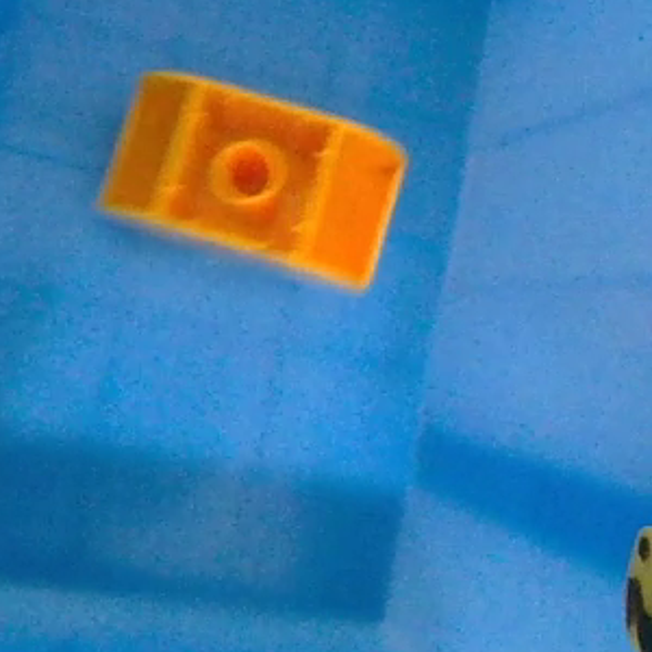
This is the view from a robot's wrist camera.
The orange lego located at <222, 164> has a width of 3 cm.
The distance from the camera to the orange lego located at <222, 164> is 18 cm.
